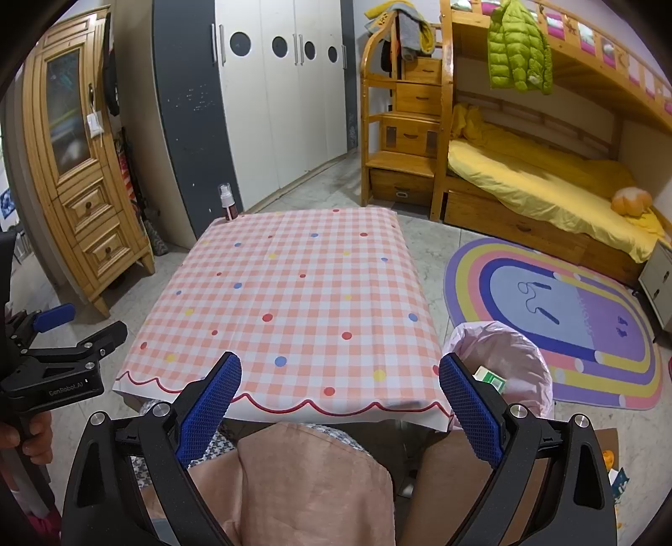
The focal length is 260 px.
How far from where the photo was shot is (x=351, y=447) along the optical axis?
0.196 metres

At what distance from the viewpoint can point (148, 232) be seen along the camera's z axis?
3.970ft

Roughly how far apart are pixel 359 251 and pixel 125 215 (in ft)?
3.891

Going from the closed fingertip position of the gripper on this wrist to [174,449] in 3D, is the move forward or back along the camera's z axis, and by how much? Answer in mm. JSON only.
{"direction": "back", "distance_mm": 77}

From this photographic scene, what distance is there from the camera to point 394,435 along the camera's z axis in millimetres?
594

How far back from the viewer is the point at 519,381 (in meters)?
0.464

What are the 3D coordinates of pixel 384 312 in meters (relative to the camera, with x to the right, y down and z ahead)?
(0.061, 0.037, 0.353)

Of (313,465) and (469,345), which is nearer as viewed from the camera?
(313,465)

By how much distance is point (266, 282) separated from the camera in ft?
1.350

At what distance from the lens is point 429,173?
4.207 feet

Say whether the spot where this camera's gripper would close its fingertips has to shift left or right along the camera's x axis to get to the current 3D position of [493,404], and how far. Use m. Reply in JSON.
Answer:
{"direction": "right", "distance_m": 0.051}

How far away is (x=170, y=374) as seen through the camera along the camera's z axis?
28.0 centimetres

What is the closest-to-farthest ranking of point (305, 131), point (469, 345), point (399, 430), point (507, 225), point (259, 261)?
point (259, 261) → point (469, 345) → point (399, 430) → point (507, 225) → point (305, 131)

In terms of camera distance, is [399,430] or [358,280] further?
[399,430]

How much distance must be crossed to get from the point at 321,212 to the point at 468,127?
1.789 m

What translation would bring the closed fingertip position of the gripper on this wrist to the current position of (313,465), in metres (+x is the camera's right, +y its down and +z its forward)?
(-0.023, 0.113, 0.049)

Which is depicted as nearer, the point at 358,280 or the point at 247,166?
the point at 358,280

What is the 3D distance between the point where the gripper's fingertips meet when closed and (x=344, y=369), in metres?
0.170

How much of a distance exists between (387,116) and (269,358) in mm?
1681

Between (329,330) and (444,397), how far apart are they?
168mm

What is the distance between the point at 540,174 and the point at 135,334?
2.481 metres

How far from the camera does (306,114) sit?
5.477 feet

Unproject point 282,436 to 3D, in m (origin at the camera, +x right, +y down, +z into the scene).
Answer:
(-0.052, 0.136, 0.202)

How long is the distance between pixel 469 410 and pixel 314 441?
0.528 feet

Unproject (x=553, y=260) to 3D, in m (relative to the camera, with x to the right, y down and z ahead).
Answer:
(1.218, -0.142, 1.097)

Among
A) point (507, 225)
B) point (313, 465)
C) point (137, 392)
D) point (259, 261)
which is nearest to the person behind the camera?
point (313, 465)

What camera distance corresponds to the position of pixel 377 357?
0.299 meters
